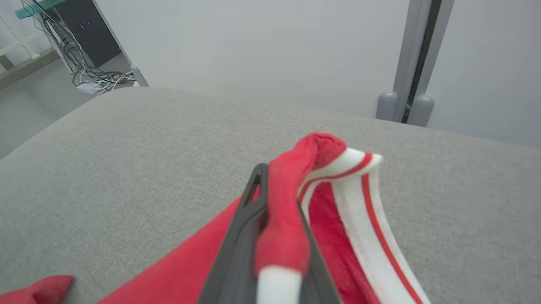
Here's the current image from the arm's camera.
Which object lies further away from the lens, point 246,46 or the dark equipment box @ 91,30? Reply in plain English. Of point 246,46 and the dark equipment box @ 91,30, the more distant from the viewpoint is the dark equipment box @ 91,30.
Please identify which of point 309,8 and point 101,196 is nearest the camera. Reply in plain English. The nearer to the camera, of point 309,8 and point 101,196, is point 101,196.
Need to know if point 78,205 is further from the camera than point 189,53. no
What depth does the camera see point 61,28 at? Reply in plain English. Seen from the camera, point 61,28 lies at a depth of 155.1 cm.
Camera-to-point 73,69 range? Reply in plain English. Relative to the camera, point 73,69 sits at a depth of 175.2 cm.
